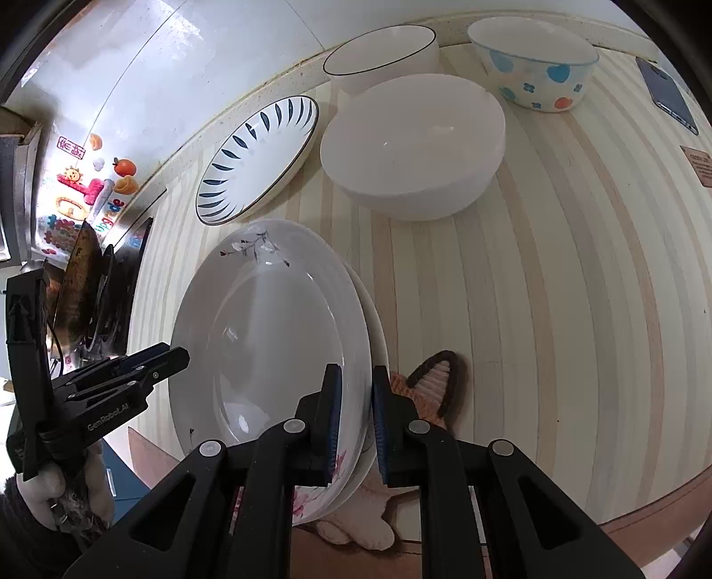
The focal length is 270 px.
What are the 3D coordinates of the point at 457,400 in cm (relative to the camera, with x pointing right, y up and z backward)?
(5.9, -5.6, -14.2)

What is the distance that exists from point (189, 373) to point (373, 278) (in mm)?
167

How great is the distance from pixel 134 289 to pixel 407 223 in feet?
1.54

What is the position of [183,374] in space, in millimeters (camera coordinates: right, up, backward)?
(-142, -60, -191)

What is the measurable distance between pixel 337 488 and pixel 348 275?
99 mm

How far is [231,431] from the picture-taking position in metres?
0.17

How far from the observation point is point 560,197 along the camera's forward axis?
0.443 feet

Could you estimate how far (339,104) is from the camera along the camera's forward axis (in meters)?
0.24

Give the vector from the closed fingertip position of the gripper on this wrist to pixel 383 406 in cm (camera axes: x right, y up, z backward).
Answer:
(0.9, 0.1, 4.0)

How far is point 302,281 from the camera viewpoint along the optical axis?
16.4 cm

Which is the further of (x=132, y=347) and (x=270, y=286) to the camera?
(x=132, y=347)

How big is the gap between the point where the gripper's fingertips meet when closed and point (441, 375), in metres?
0.05

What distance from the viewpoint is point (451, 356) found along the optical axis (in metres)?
0.15

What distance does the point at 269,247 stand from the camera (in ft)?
0.55

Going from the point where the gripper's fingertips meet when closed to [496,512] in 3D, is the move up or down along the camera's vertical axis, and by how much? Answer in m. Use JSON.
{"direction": "down", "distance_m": 0.017}

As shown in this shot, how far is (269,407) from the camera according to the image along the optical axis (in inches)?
6.59

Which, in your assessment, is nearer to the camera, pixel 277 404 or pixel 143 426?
pixel 277 404

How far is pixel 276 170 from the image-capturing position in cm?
25.5

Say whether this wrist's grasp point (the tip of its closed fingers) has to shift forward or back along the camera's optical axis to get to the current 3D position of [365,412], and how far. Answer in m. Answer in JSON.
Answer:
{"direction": "back", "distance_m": 0.024}

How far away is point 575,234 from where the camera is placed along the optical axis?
127 mm

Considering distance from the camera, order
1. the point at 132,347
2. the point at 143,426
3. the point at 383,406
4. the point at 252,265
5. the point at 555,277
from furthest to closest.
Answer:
1. the point at 132,347
2. the point at 143,426
3. the point at 252,265
4. the point at 555,277
5. the point at 383,406

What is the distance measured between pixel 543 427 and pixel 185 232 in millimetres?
422

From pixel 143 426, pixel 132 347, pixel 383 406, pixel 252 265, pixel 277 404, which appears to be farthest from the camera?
pixel 132 347

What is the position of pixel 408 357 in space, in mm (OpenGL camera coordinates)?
(33, -33, -160)

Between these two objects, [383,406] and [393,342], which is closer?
[383,406]

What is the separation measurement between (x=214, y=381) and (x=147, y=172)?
1.503 feet

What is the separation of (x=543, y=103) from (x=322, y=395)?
0.859 feet
